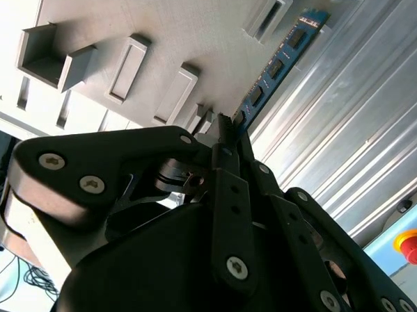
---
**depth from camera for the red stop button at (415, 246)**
roughly 27.9 cm

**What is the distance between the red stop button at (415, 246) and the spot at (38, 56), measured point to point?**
roughly 39.4 cm

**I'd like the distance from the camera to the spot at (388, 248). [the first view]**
roughly 30.3 cm

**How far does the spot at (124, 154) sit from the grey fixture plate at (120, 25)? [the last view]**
roughly 17.3 cm

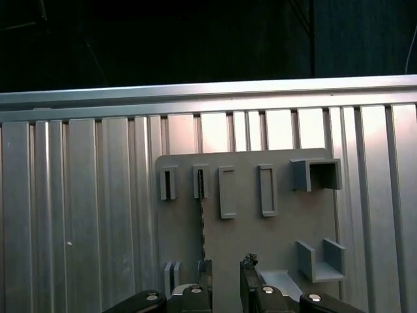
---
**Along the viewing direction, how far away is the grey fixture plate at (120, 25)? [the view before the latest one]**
roughly 22.1 cm

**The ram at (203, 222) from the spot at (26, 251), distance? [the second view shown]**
roughly 21.1 cm

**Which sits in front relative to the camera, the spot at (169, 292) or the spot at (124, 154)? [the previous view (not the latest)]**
the spot at (169, 292)

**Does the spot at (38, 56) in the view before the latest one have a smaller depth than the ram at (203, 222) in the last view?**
yes

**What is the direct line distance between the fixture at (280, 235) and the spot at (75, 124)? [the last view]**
roughly 27.7 cm

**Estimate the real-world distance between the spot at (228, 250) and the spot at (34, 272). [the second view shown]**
roughly 22.9 cm

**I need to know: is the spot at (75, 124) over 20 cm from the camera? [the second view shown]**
yes

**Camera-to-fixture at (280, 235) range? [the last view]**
roughly 30.1 cm

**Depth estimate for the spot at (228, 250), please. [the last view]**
roughly 30.0 cm

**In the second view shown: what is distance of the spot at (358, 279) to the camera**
roughly 30.6 cm

